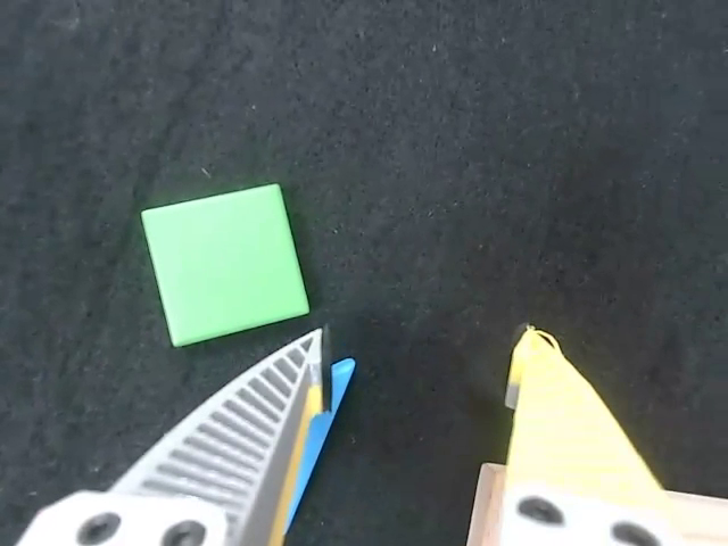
Depth of the point at (363, 425) from the viewer in meters?
0.142 m from the camera.
Determine the distance from the point at (427, 257) to the point at (436, 481). (in meters)
approx 0.063 m
Does the point at (427, 257) sit beyond the 0.3 m mark from the camera? Return a boolean.
false
Of the two, the point at (257, 223) and the point at (466, 135), which one is farther back?
That's the point at (466, 135).
Along the optical axis, what's the offset from the point at (51, 432) to the point at (416, 38) in meters?
0.021 m.
Tell me how far into the scene the point at (436, 481) sits, measured from the camera. (in meters)
Maybe 0.145 m.
